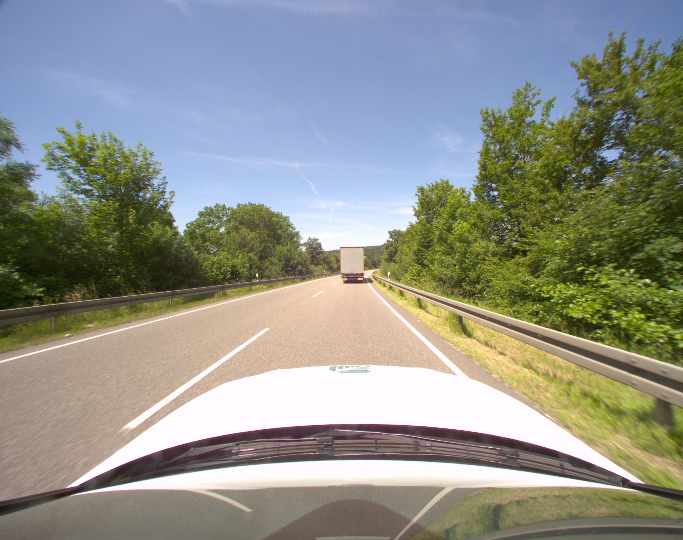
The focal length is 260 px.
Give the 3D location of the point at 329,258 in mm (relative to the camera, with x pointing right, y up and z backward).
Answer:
(-4866, 3065, -75622)

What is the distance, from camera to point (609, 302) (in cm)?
470

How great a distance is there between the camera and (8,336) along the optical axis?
6.51 metres

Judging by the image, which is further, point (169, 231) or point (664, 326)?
point (169, 231)

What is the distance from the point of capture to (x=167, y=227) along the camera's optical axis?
58.3 ft

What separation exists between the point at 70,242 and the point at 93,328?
5.67 m

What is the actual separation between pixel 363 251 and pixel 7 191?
73.1ft

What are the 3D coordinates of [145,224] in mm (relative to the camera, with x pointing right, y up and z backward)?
(-10209, 2196, -12985)

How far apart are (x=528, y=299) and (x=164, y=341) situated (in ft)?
30.5

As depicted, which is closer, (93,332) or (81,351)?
(81,351)

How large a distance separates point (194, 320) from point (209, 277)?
10080 mm

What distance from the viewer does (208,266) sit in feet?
54.1

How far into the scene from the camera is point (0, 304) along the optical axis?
7856 millimetres

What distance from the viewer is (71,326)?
656 centimetres

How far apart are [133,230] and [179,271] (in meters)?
4.64

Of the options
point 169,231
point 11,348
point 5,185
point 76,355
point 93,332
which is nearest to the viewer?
point 76,355

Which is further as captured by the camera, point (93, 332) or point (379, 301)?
point (379, 301)

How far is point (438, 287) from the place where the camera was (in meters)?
15.1

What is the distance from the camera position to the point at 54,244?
1011cm

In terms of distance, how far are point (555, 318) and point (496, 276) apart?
453 cm

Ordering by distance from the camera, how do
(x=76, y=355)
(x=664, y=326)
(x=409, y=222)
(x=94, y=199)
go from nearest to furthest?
1. (x=664, y=326)
2. (x=76, y=355)
3. (x=94, y=199)
4. (x=409, y=222)

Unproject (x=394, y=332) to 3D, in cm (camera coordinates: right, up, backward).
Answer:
(114, -151, -609)

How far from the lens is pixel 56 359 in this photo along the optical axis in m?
4.52
